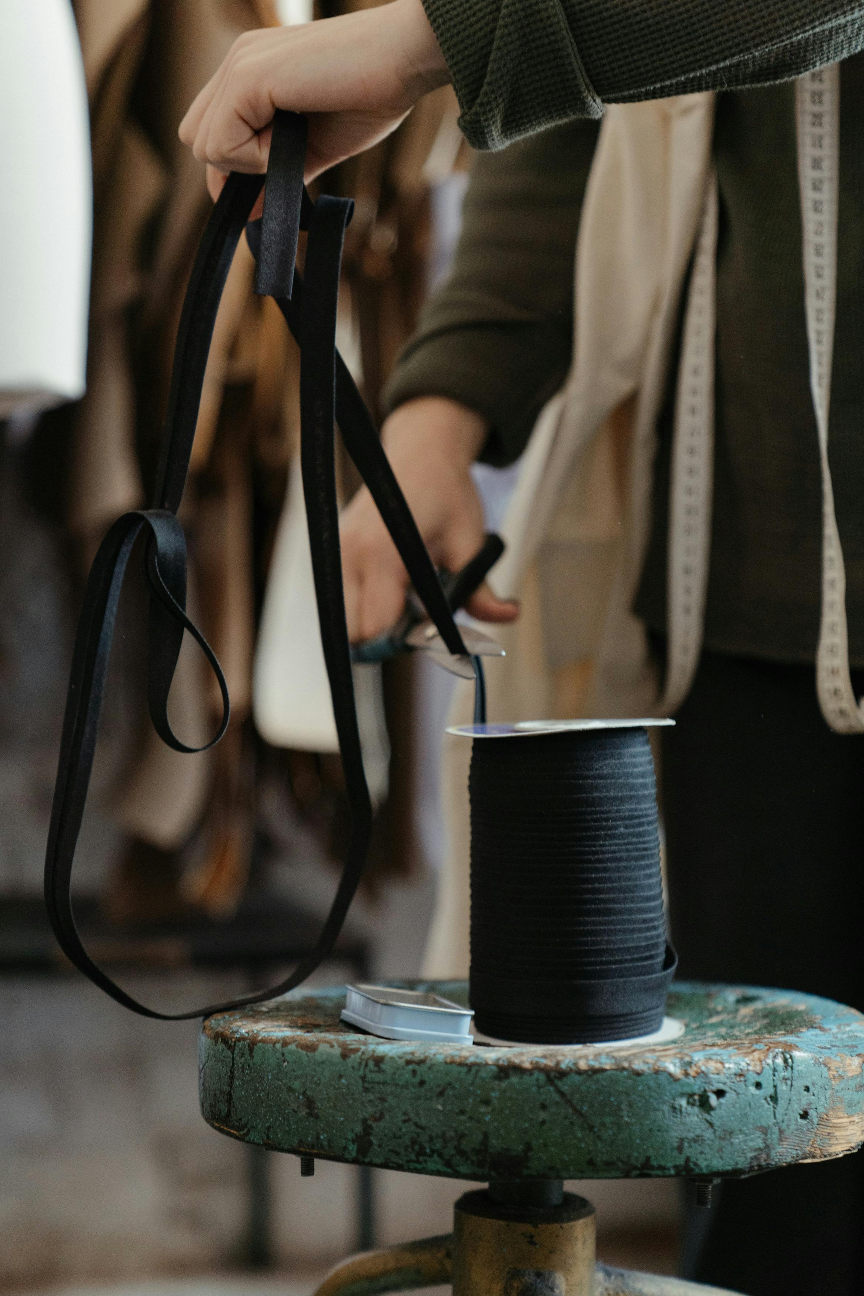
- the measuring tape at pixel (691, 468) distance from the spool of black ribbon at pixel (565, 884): 0.37 meters
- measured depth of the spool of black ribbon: 0.83 meters
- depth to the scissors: 1.05 meters
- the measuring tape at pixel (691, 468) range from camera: 1.11 meters
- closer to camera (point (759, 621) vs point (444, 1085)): Point (444, 1085)
